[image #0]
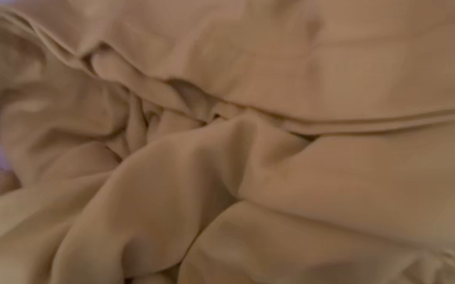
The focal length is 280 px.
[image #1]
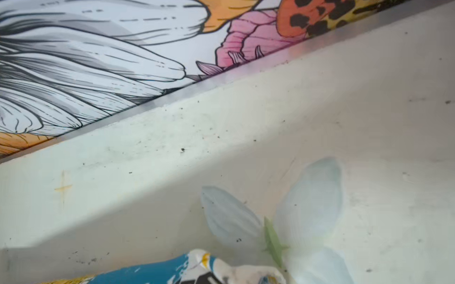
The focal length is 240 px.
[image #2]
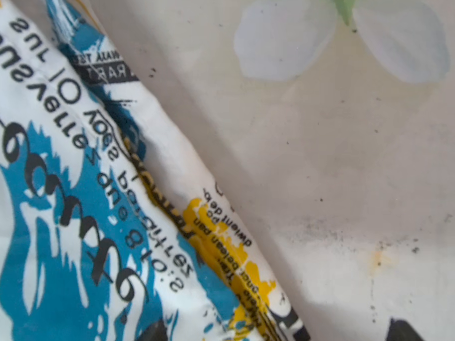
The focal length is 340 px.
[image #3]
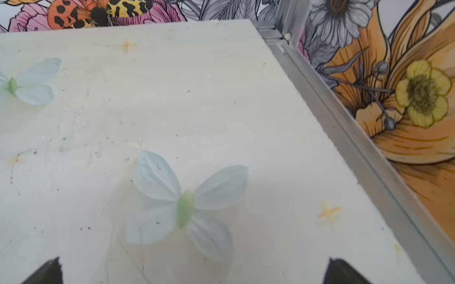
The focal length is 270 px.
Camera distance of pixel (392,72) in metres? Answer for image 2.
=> 0.126 m
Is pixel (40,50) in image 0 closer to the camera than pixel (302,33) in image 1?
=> yep
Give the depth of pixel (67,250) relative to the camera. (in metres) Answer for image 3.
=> 0.197 m
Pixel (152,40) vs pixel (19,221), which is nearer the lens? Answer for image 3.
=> pixel (19,221)
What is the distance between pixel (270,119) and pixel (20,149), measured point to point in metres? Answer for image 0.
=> 0.101 m
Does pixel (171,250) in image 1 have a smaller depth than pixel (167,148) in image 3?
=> yep
